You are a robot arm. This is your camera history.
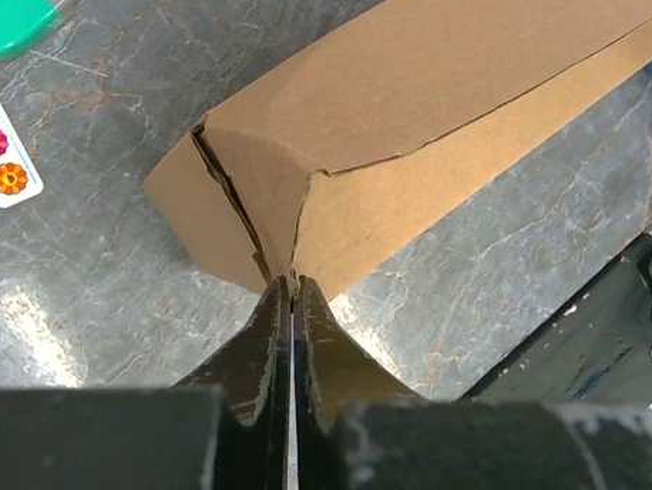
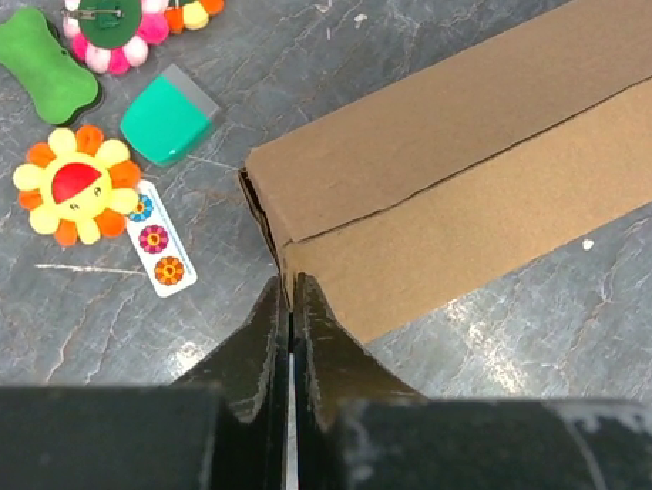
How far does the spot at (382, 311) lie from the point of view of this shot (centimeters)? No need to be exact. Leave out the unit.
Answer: 16
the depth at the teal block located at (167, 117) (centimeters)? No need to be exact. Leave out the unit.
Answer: 32
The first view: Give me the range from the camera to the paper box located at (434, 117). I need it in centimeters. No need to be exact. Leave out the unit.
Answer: 13
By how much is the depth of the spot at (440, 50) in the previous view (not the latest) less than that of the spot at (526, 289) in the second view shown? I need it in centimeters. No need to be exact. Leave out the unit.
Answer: 21
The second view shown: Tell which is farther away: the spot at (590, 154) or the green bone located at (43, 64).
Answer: green bone located at (43, 64)
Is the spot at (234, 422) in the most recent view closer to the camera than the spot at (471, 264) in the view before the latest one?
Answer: yes
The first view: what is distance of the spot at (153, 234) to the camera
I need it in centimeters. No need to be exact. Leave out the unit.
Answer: 32
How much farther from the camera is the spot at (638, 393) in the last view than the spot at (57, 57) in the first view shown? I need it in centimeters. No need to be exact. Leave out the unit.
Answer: 6
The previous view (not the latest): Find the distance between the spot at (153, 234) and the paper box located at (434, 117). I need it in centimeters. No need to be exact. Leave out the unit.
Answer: 23
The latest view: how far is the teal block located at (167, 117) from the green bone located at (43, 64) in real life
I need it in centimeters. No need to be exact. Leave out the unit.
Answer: 8
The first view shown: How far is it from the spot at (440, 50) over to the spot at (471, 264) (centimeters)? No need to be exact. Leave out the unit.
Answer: 28
